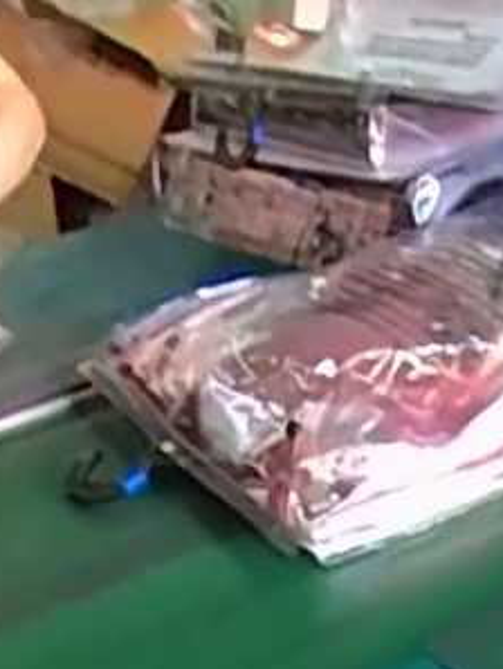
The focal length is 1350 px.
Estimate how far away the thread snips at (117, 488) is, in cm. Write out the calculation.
Edges: (64, 479), (150, 479)
True size ~ 5.5 cm
Apparent size = 150 - 64 = 86 px
Depth = focal length * true size / apparent size = 1350 * 5.5 / 86 = 86.3 cm
